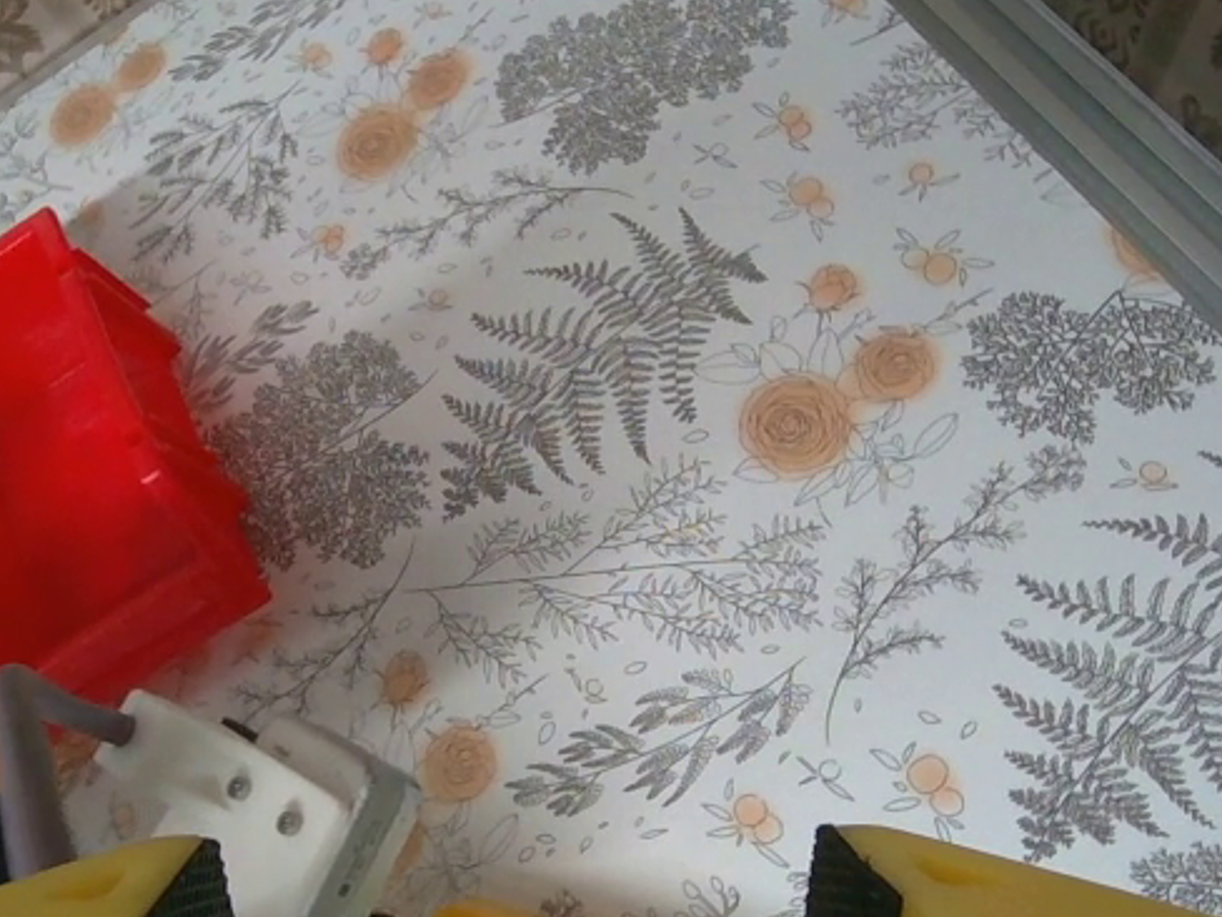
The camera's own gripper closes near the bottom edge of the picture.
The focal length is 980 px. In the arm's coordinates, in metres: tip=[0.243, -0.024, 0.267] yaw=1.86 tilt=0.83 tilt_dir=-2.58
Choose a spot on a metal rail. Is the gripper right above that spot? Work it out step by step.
Metal rail: at (1050, 78)
Spot straight below the gripper: (735, 860)
Gap right in the image ~ 0.148 m
Gap up in the image ~ 0.280 m
Image right, in the arm's axes = (cos(yaw), sin(yaw)) = (cos(1.86), sin(1.86)) = (-0.285, 0.958)
Image up, in the arm's axes = (-sin(yaw), cos(yaw)) = (-0.958, -0.285)
Move = gap right * image right + gap up * image up = 0.148 * (-0.285, 0.958) + 0.280 * (-0.958, -0.285) = (-0.310, 0.062) m
New position = tip + move = (0.243, -0.024) + (-0.310, 0.062) = (-0.067, 0.038) m
Distance to move = sqrt((-0.310)**2 + 0.062**2) = 0.316 m
Lined up (within 0.02 m)? 0.316 >= 0.02, so no
